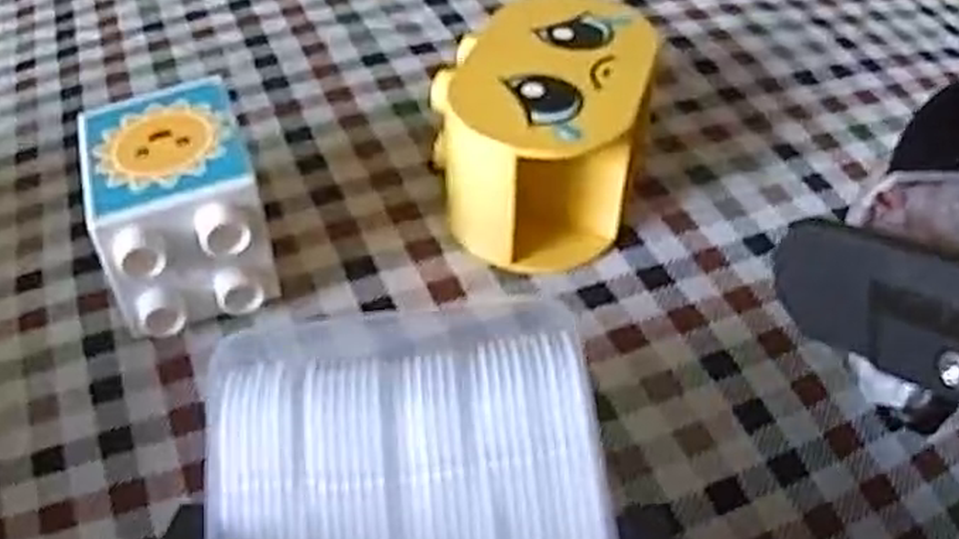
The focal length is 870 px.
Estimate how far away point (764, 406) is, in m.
0.150
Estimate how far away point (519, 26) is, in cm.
18.0
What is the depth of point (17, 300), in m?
0.174
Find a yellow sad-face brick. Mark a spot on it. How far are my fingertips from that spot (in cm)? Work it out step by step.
Where the fingertips would meet: pixel (415, 530), depth ≈ 13.1 cm
Yellow sad-face brick: pixel (549, 153), depth ≈ 15.1 cm
Ahead = object depth − fingertip depth = 15.1 − 13.1 = 2.0 cm
Right of the fingertips ≈ 2.4 cm
Down from the fingertips ≈ -6.2 cm
Straight-line distance = √(ahead² + right² + down²) = √(2.0² + 2.4² + (-6.2)²) = 6.9 cm
